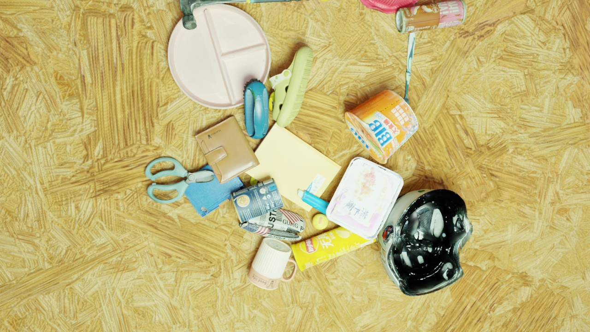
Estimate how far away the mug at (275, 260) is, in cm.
107.7
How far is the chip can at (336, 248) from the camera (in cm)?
108.1
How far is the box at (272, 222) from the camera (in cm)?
106.6
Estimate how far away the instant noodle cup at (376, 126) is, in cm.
98.1
